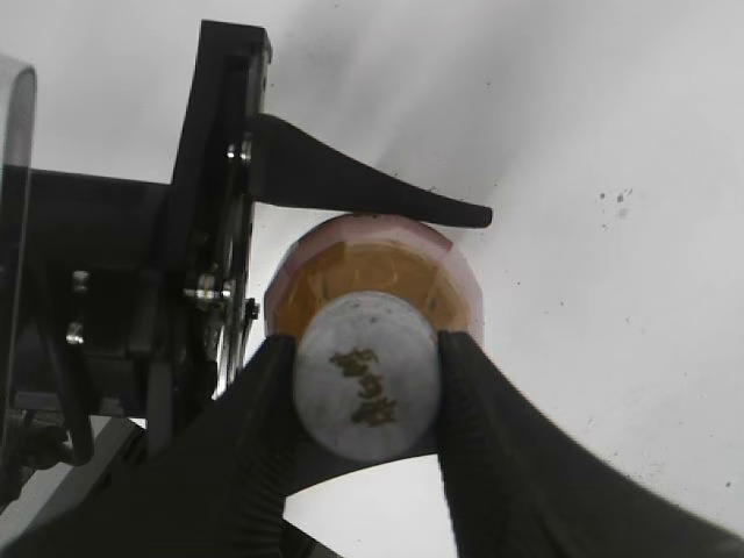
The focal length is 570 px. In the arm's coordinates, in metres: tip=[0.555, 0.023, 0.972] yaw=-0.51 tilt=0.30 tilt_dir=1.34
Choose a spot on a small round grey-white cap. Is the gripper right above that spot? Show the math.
Small round grey-white cap: at (369, 374)
Spot straight below the gripper: (369, 377)
Offset right in the image ≈ 0.000 m
Offset up in the image ≈ 0.006 m
Image right, in the arm's axes = (cos(yaw), sin(yaw)) = (cos(-0.51), sin(-0.51)) = (0.873, -0.488)
Image up, in the arm's axes = (-sin(yaw), cos(yaw)) = (0.488, 0.873)
Move = offset right * image right + offset up * image up = 0.000 * (0.873, -0.488) + 0.006 * (0.488, 0.873) = (0.003, 0.005) m
Goal = tip + move = (0.555, 0.023) + (0.003, 0.005) = (0.558, 0.028) m
Length of the move = sqrt(0.003^2 + 0.005^2) = 0.006 m
Lined up (within 0.02 m)? 0.006 < 0.02, so yes
